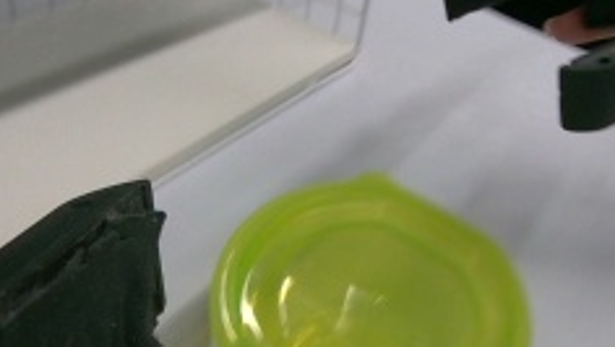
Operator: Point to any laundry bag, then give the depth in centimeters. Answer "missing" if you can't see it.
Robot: missing
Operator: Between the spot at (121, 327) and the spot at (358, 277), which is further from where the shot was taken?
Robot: the spot at (358, 277)
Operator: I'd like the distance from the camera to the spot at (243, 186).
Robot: roughly 30.7cm
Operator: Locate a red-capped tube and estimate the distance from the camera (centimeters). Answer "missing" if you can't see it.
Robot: missing
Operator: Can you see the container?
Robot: yes
